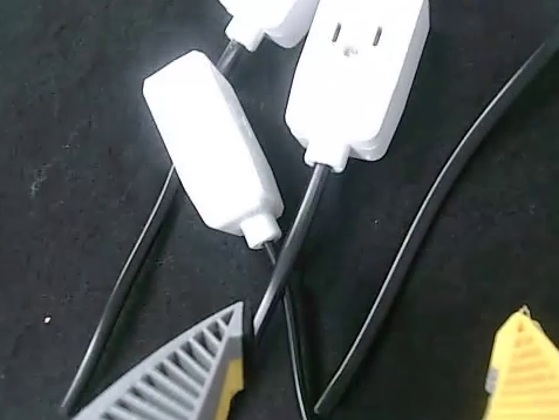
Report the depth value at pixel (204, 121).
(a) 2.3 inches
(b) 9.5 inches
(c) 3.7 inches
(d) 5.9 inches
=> (d) 5.9 inches
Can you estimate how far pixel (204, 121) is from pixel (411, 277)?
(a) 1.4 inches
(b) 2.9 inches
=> (b) 2.9 inches
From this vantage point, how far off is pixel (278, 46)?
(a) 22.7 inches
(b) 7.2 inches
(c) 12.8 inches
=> (b) 7.2 inches
